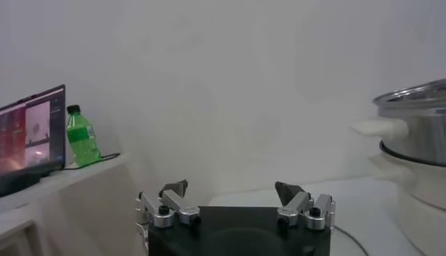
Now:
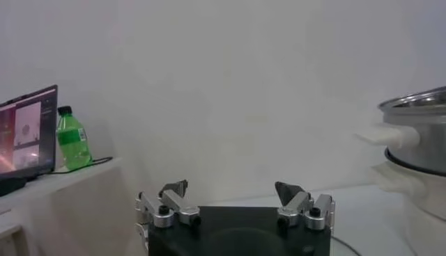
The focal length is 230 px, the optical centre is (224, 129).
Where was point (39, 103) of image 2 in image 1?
[48, 102]
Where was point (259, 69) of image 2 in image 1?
[260, 65]
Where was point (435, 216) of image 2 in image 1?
[424, 203]
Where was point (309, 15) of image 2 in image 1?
[308, 12]
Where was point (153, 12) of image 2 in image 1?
[156, 11]
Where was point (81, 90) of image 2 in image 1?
[88, 89]
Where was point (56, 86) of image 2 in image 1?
[64, 86]
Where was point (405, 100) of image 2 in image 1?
[399, 94]
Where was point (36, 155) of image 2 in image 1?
[47, 152]
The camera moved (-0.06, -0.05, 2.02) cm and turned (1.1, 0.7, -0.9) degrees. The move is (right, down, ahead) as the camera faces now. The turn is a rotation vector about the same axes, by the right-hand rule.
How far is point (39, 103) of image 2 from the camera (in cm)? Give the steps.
Match in image 1: (48, 102)
Lens distortion: small
Corrected for the turn = (48, 102) rotated by (-1.1, -0.7, 0.9) degrees = (44, 103)
Parallax in x = 44 - 39 = 5 px, too small to triangulate
Estimated depth ≈ 69.7 cm
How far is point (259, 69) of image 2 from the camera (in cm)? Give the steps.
Match in image 1: (260, 65)
Lens distortion: small
Corrected for the turn = (260, 65) rotated by (-1.1, -0.7, 0.9) degrees = (258, 70)
Parallax in x = 258 - 259 = -1 px, too small to triangulate
Estimated depth ≈ 62.3 cm
